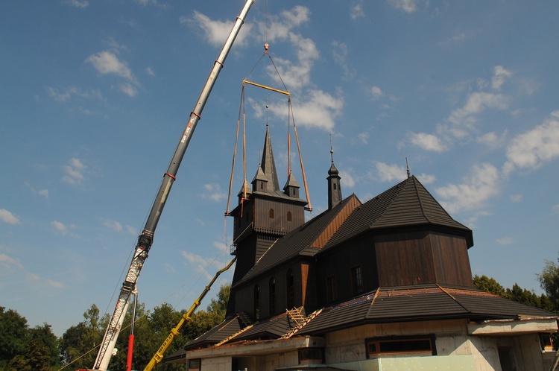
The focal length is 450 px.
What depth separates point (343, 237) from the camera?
86.7 ft

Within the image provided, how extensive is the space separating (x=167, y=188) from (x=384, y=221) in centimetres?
1142

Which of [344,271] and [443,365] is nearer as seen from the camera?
[443,365]

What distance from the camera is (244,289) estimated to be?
35.3 metres

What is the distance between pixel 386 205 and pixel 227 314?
20.1m

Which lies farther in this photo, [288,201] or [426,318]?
[288,201]

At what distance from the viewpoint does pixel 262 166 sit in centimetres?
4434

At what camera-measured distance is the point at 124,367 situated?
6131 cm

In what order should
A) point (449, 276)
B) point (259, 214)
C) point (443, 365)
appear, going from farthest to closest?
point (259, 214)
point (449, 276)
point (443, 365)

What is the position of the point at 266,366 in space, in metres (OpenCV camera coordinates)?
(-0.78, 10.79, 26.53)

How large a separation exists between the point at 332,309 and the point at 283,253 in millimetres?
8475

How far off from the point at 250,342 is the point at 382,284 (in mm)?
8641

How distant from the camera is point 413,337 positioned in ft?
63.9

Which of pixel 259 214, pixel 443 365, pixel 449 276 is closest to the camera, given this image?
pixel 443 365

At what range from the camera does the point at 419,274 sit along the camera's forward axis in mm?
21906

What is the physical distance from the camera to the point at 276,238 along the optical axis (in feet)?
127

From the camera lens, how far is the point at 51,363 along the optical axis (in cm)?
7694

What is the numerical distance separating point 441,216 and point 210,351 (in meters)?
16.5

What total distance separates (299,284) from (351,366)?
7603 mm

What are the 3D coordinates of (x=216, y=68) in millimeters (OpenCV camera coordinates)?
(-3761, -6965, 26641)

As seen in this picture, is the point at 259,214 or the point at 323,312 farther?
the point at 259,214

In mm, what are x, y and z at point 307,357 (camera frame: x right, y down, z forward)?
(1407, 8683, 22453)

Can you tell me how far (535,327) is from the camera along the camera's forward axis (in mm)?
19094
